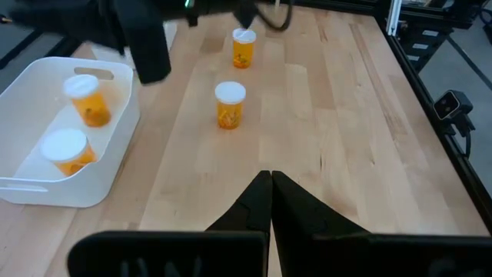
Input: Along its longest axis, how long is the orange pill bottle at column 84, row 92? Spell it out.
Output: eight centimetres
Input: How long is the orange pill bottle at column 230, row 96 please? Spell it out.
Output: seven centimetres
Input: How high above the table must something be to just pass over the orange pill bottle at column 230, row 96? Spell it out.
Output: six centimetres
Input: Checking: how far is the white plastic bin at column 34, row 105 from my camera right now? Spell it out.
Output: thirty-four centimetres
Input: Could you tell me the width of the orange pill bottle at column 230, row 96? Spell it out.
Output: four centimetres
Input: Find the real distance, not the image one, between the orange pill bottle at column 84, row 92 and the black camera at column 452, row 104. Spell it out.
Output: sixty centimetres
